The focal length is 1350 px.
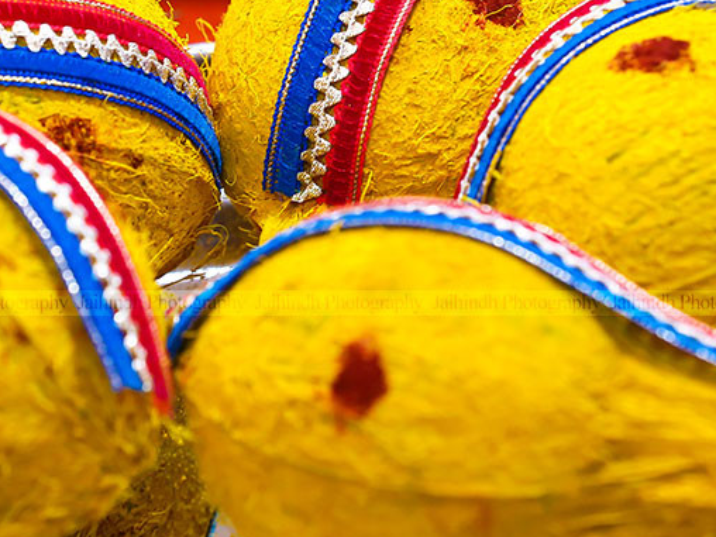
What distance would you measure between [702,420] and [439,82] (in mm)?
198

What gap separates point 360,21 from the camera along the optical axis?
0.55m

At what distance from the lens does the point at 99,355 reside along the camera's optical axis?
431mm

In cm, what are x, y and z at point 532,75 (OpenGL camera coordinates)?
(7, 7, -51)

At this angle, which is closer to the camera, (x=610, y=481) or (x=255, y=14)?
(x=610, y=481)

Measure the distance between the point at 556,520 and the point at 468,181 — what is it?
148 millimetres

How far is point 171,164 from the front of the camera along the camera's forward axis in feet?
1.79

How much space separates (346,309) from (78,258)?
0.09 meters

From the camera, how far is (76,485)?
0.45 metres

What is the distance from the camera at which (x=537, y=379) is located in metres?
0.41

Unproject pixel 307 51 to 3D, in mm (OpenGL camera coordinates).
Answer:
(-20, 89, -549)

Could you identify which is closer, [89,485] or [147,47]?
[89,485]

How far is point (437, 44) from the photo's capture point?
0.55 m

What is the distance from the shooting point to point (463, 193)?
0.51 metres

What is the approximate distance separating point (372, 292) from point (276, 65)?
0.57 ft

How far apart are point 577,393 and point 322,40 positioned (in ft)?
0.67

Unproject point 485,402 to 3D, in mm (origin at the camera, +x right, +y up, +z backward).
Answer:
(37, -39, -406)

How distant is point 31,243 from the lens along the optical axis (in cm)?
43

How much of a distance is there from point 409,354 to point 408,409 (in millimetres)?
16

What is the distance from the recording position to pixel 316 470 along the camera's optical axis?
418 mm

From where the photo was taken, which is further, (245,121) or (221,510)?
(245,121)
